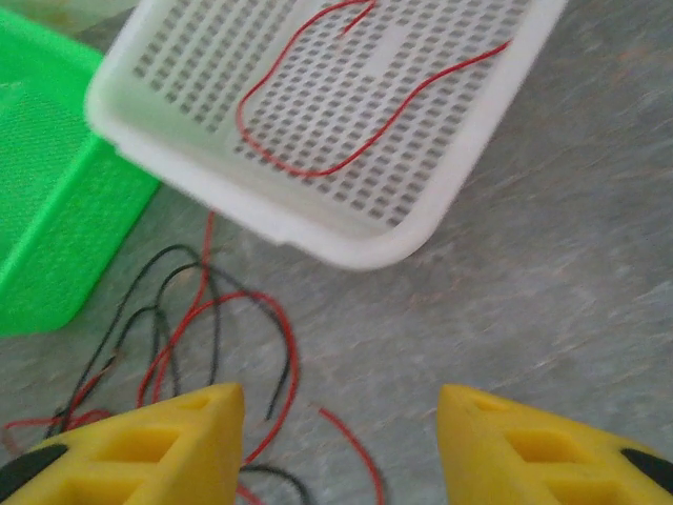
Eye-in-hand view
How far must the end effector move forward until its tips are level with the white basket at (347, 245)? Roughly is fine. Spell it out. Ninety-eight millimetres.
